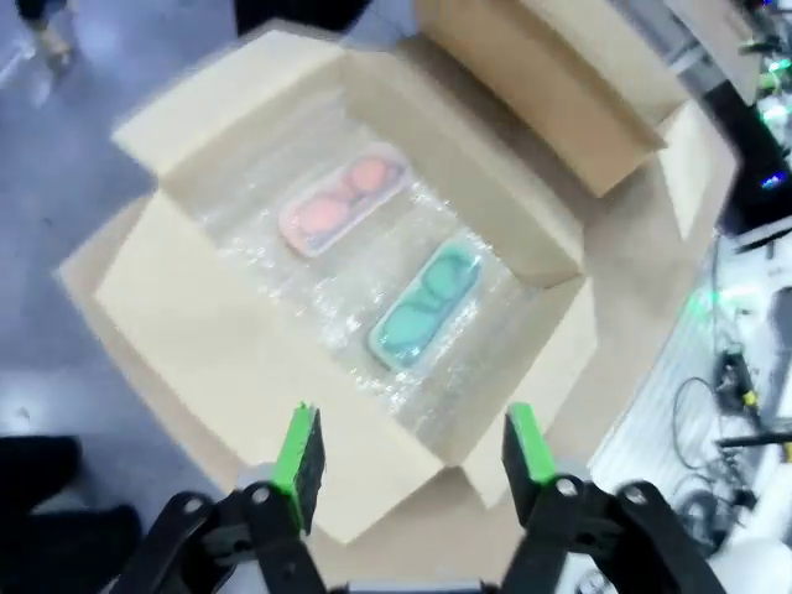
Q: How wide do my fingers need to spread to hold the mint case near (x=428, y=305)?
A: It's about 5.5 centimeters across.
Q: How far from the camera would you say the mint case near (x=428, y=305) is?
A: The depth is 47.4 centimeters.
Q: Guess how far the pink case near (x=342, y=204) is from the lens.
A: I'd estimate 48.9 centimeters.
